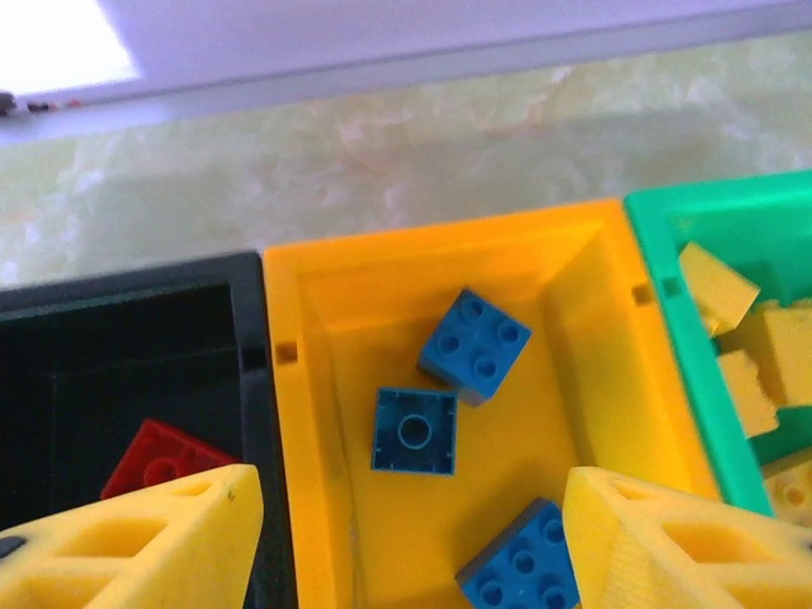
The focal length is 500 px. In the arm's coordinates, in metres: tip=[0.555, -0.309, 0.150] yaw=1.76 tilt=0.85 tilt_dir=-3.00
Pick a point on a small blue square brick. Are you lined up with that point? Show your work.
Small blue square brick: pixel (415, 421)
Going straight down, the gripper lands at: (398, 468)
Error right in the picture ≈ 0.007 m
Error up in the picture ≈ 0.018 m
Picture right, in the arm's axes = (cos(yaw), sin(yaw)) = (cos(1.76), sin(1.76)) = (-0.188, 0.982)
Picture up, in the arm's axes = (-sin(yaw), cos(yaw)) = (-0.982, -0.188)
Move = error right × picture right + error up × picture up = 0.007 × (-0.188, 0.982) + 0.018 × (-0.982, -0.188) = (-0.019, 0.003) m
Target = tip + move = (0.555, -0.309) + (-0.019, 0.003) = (0.536, -0.306) m
Distance to move = √((-0.019)² + 0.003²) = 0.019 m
Lined up (within 0.02 m)? 0.019 < 0.02, so yes
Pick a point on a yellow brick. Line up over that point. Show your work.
Yellow brick: pixel (740, 371)
Going straight down, the gripper lands at: (398, 468)
Error right in the picture ≈ 0.134 m
Error up in the picture ≈ 0.039 m
Picture right, in the arm's axes = (cos(yaw), sin(yaw)) = (cos(1.76), sin(1.76)) = (-0.188, 0.982)
Picture up, in the arm's axes = (-sin(yaw), cos(yaw)) = (-0.982, -0.188)
Move = error right × picture right + error up × picture up = 0.134 × (-0.188, 0.982) + 0.039 × (-0.982, -0.188) = (-0.063, 0.124) m
Target = tip + move = (0.555, -0.309) + (-0.063, 0.124) = (0.492, -0.185) m
Distance to move = √((-0.063)² + 0.124²) = 0.139 m
Lined up already (within 0.02 m)? 0.139 ≥ 0.02, so no
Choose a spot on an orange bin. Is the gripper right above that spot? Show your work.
Orange bin: pixel (593, 396)
Going straight down, the gripper lands at: (398, 468)
Error right in the picture ≈ 0.073 m
Error up in the picture ≈ 0.027 m
Picture right, in the arm's axes = (cos(yaw), sin(yaw)) = (cos(1.76), sin(1.76)) = (-0.188, 0.982)
Picture up, in the arm's axes = (-sin(yaw), cos(yaw)) = (-0.982, -0.188)
Move = error right × picture right + error up × picture up = 0.073 × (-0.188, 0.982) + 0.027 × (-0.982, -0.188) = (-0.040, 0.067) m
Target = tip + move = (0.555, -0.309) + (-0.040, 0.067) = (0.515, -0.242) m
Distance to move = √((-0.040)² + 0.067²) = 0.078 m
Lined up (within 0.02 m)? 0.078 ≥ 0.02, so no
